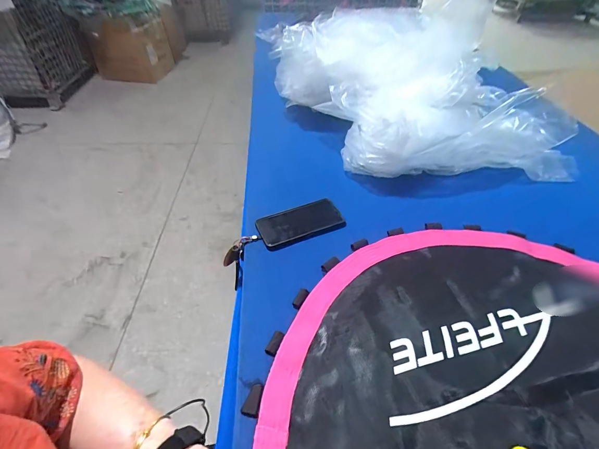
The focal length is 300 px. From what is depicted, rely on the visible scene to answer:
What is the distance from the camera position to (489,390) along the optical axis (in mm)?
388

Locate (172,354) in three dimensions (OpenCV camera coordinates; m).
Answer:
(-0.485, 0.497, 1.140)

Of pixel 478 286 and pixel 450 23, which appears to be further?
pixel 450 23

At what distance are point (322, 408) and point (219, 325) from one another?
92.3cm

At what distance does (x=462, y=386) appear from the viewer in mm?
392

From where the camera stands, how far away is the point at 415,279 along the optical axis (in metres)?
0.506

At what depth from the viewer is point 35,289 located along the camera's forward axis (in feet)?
4.541

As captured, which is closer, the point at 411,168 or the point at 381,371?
the point at 381,371

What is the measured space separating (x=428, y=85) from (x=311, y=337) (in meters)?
0.697

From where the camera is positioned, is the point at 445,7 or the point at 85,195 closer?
the point at 445,7

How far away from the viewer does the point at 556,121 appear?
686 millimetres

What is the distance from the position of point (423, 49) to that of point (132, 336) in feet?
4.475

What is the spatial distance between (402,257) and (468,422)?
0.253 m

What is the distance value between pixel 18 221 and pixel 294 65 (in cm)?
197.6

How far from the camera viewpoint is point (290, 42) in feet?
2.582

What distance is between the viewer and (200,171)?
6.415ft

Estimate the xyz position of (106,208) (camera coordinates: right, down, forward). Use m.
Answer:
(-1.154, -0.098, 1.792)

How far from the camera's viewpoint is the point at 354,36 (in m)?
0.726

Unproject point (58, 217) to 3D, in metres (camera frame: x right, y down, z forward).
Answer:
(-1.460, -0.039, 1.812)

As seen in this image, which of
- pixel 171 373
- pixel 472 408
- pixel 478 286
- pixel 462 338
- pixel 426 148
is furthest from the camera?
pixel 171 373

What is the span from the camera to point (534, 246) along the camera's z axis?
0.547 meters

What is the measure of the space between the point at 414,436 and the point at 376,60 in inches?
29.91

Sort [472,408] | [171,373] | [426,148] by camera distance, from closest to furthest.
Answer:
1. [472,408]
2. [426,148]
3. [171,373]
